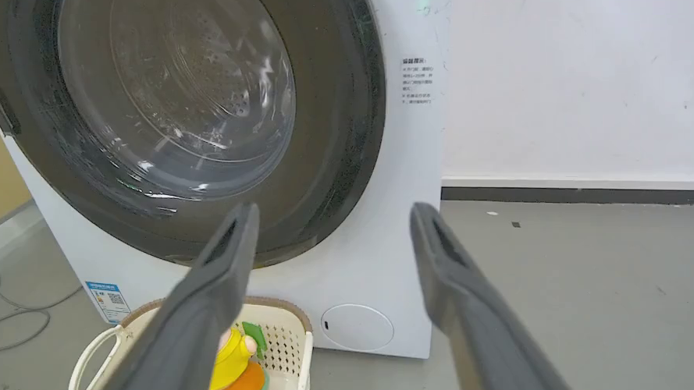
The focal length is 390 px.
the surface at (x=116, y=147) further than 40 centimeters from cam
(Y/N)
Y
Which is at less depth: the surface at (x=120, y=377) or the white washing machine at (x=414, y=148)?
That's the surface at (x=120, y=377).
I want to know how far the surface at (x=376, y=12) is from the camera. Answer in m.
It's about 0.358 meters away.
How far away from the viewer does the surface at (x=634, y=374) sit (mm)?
600 millimeters or so.
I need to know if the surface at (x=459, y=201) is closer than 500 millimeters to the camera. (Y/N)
N
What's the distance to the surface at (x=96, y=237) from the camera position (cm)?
Its depth is about 58.6 centimeters.
